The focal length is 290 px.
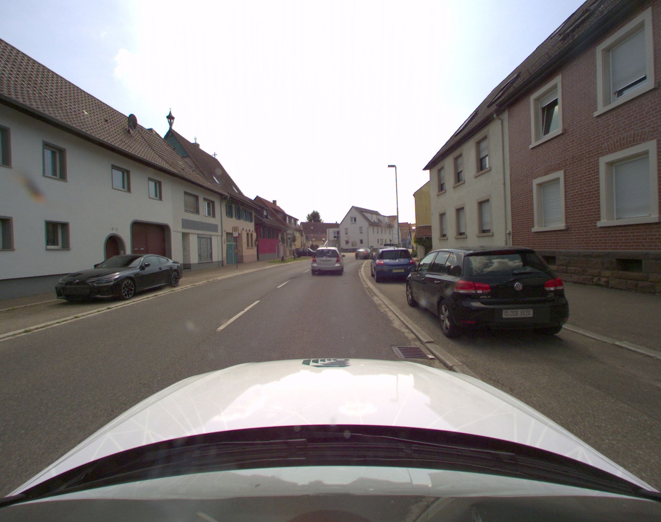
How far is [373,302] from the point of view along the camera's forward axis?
8.23 m

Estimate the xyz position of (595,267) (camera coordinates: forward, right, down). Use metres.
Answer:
(8.32, 7.35, 0.16)

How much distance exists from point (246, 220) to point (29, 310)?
2365 centimetres

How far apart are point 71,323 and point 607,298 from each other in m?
11.9

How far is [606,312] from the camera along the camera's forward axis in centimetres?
562

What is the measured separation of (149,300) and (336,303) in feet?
19.5

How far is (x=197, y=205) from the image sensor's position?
20302 mm

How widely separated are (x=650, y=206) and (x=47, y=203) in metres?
17.7

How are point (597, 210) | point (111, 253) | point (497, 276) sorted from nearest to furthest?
point (497, 276)
point (597, 210)
point (111, 253)

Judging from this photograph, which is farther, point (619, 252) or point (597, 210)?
point (597, 210)

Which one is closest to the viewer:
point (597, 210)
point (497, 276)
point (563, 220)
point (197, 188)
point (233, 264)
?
point (497, 276)

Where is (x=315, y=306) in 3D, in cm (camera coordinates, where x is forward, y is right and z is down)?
(773, -44, 117)

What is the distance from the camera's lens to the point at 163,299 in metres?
8.97

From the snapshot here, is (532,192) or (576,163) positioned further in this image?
(532,192)

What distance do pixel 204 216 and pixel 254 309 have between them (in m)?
16.4

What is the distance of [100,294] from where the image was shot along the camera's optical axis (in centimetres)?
819

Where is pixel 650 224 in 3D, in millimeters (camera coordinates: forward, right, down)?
(6917, 7375, -843)

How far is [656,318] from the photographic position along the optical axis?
5.12 metres

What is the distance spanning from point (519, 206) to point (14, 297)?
702 inches

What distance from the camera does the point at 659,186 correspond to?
665 cm

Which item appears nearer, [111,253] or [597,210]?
[597,210]

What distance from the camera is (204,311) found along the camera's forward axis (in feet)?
23.8

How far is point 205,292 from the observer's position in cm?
1046
